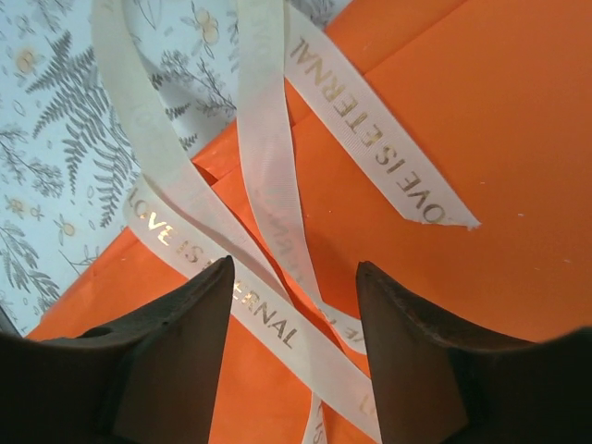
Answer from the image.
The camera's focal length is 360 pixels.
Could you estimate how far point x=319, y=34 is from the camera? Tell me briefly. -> Measured from the camera, point x=319, y=34 is 6.3 inches away.
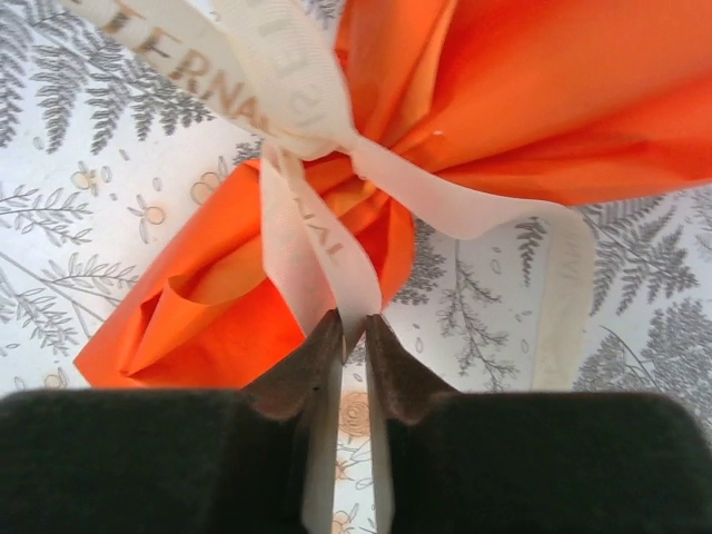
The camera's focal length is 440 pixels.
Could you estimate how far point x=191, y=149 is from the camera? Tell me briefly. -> Measured from the camera, point x=191, y=149 is 7.9 inches away.
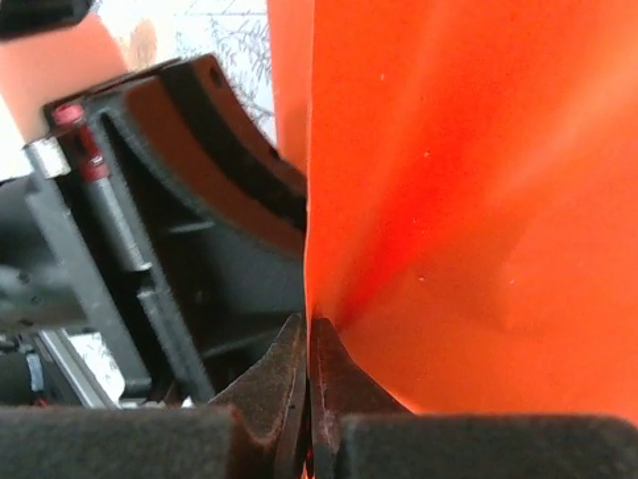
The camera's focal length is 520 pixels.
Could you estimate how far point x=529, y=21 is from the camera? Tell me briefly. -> Measured from the camera, point x=529, y=21 is 5.9 inches away.
